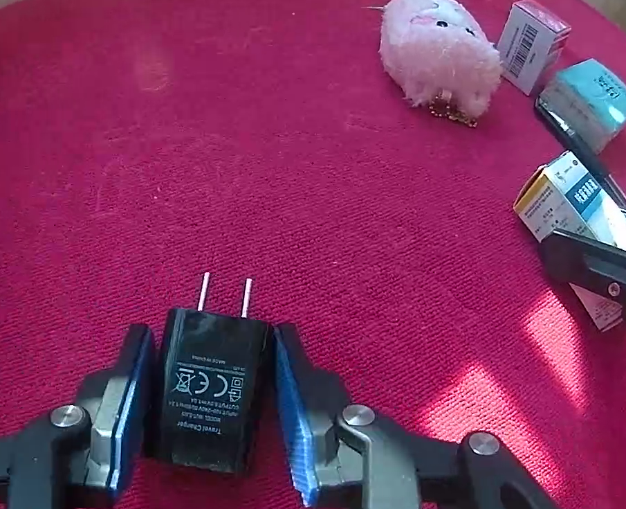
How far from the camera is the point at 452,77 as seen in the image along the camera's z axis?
0.594 ft

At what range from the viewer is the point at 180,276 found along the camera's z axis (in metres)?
0.136

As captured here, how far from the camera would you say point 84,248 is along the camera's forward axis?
0.440ft

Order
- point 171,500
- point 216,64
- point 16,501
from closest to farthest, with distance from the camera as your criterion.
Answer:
point 16,501 < point 171,500 < point 216,64

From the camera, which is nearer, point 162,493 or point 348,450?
point 348,450

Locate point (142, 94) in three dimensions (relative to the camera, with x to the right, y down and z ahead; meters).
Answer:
(-0.078, -0.075, 0.178)

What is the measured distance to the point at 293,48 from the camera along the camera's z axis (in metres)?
0.213

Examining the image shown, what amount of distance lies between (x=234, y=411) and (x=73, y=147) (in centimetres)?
13.0

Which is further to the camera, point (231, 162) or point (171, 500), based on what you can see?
point (231, 162)

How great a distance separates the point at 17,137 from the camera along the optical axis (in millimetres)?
155

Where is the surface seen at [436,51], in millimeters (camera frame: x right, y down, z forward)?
(61, -89, 175)

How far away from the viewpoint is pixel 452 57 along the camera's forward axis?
0.175 m

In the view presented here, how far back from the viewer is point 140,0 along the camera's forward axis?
22.9 cm

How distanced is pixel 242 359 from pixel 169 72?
152 millimetres

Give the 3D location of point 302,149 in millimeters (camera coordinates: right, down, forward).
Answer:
(-4, -43, 174)

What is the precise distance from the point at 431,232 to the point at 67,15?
25.5 centimetres

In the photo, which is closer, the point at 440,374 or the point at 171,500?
the point at 171,500

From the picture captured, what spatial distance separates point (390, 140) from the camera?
18.5 cm

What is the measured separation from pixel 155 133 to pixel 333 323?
0.353ft

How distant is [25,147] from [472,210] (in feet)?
0.644

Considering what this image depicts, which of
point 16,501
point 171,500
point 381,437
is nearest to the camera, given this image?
point 16,501

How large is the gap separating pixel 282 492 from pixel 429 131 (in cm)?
16.3

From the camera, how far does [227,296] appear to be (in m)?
0.135
